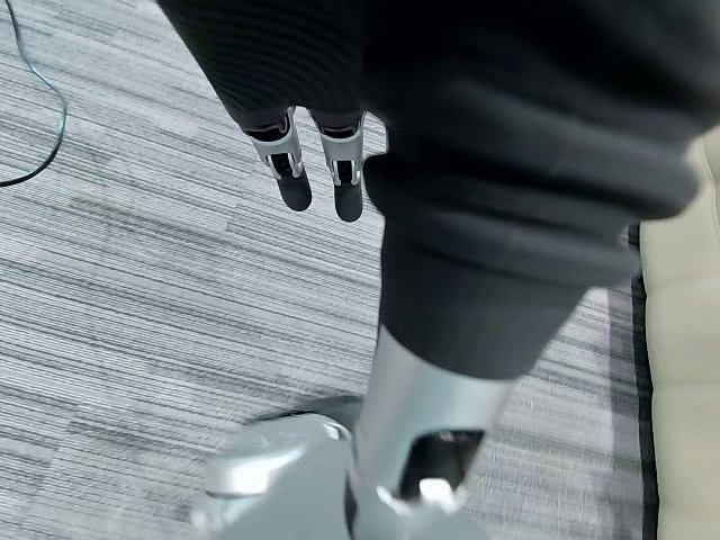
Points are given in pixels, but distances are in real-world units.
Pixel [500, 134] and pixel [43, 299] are 651 millimetres apart.
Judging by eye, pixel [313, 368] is 529 millimetres from the camera.
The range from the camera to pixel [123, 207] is 551 millimetres.
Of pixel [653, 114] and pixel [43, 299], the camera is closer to pixel [653, 114].
